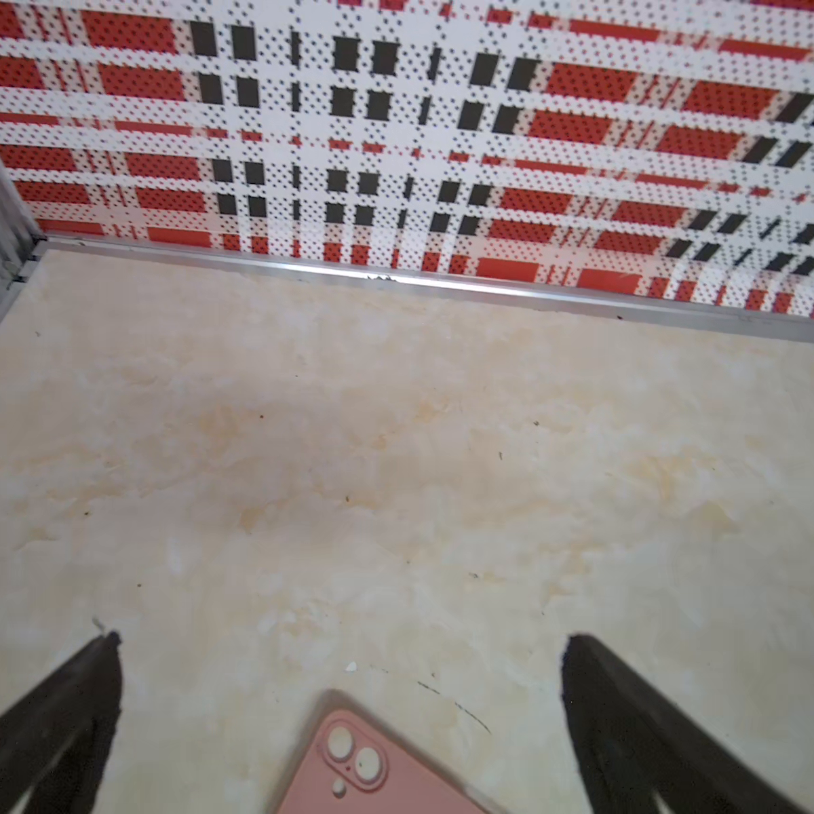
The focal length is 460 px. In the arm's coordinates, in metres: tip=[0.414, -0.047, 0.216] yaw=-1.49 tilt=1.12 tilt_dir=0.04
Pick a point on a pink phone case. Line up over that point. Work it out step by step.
Pink phone case: at (407, 787)
Where the gripper would land: (310, 736)
Offset right in the image ≈ 0.053 m
Offset up in the image ≈ -0.022 m
Image right, in the arm's axes = (cos(yaw), sin(yaw)) = (cos(-1.49), sin(-1.49)) = (0.081, -0.997)
Image up, in the arm's axes = (-sin(yaw), cos(yaw)) = (0.997, 0.081)
Move = offset right · image right + offset up · image up = 0.053 · (0.081, -0.997) + (-0.022) · (0.997, 0.081) = (-0.018, -0.055) m
Target = tip + move = (0.414, -0.047) + (-0.018, -0.055) = (0.396, -0.102) m
Distance to move = √((-0.018)² + (-0.055)²) = 0.058 m
Already lined up (within 0.02 m)? 0.058 ≥ 0.02, so no
